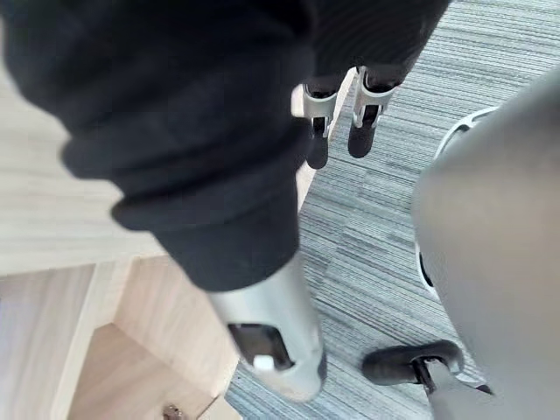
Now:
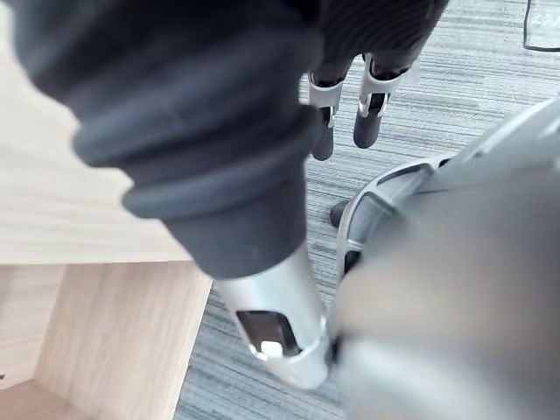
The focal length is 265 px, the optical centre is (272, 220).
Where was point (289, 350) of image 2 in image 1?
on the gripper
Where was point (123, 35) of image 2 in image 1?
on the gripper
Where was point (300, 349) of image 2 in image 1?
on the gripper
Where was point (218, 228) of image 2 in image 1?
moved
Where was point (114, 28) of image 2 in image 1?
on the gripper
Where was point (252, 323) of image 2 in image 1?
on the gripper
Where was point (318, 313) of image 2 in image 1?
on the gripper
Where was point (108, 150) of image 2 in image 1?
on the gripper
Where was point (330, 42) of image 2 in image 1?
on the gripper
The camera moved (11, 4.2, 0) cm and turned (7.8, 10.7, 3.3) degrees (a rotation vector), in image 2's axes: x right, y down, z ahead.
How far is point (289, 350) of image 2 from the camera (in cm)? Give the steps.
Match in image 1: it moves with the camera, so can't triangulate
Depth by eye ~ 7.2 cm
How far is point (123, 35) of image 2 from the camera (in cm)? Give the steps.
Match in image 1: it moves with the camera, so can't triangulate
Depth by eye ~ 3.7 cm
